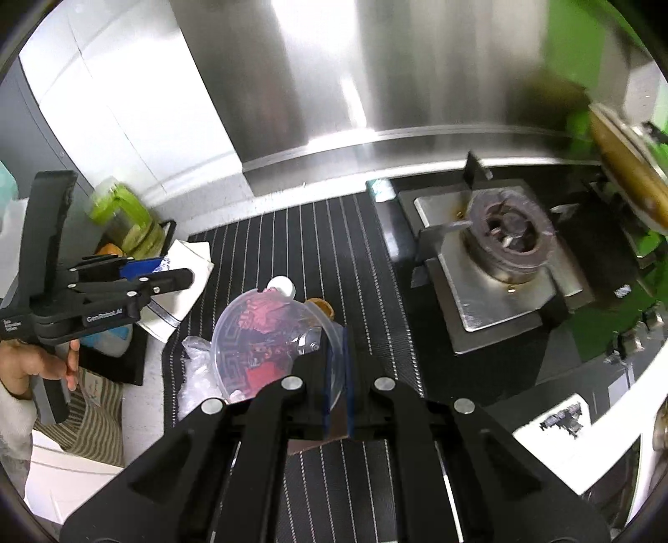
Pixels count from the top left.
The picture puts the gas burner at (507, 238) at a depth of 235 millimeters.
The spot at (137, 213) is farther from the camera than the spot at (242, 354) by 190 millimeters.
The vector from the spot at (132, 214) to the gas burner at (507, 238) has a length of 520 millimeters.
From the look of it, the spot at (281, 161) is 355 millimeters from the camera.
